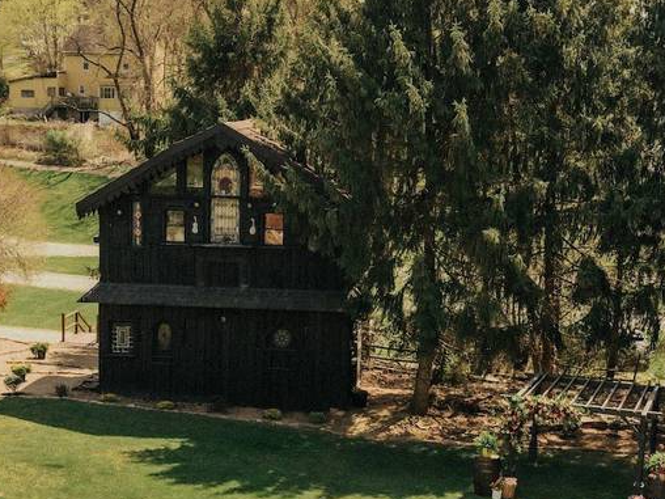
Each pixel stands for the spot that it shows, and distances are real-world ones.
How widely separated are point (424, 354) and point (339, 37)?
9.85 m

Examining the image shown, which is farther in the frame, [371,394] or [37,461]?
[371,394]

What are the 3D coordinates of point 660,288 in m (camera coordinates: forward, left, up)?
(27.51, -8.85, -1.06)

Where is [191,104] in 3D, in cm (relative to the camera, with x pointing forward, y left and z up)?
(3766, 506, 524)

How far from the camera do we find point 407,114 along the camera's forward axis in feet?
88.0

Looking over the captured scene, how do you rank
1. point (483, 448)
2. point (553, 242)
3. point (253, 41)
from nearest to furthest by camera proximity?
point (483, 448)
point (553, 242)
point (253, 41)

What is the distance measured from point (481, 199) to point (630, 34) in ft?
20.6

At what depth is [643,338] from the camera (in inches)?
1198

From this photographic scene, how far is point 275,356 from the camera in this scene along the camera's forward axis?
30006mm

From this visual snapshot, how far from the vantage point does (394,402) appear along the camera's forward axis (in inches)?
1232

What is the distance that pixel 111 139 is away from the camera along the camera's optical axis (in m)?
78.7

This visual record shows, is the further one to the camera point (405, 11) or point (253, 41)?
point (253, 41)

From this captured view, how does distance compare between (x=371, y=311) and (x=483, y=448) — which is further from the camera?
(x=371, y=311)

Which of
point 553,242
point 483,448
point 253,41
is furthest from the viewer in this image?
point 253,41

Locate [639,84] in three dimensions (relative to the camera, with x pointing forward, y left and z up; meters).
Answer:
(27.95, -8.39, 4.51)

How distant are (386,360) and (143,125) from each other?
13.2m

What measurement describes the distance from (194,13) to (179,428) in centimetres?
4452

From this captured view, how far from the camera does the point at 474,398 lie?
3172 cm

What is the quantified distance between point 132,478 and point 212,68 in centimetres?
1887

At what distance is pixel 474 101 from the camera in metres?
27.3

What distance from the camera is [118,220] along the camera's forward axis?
99.9 ft

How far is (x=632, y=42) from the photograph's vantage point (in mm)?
28242

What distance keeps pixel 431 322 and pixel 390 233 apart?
2805mm
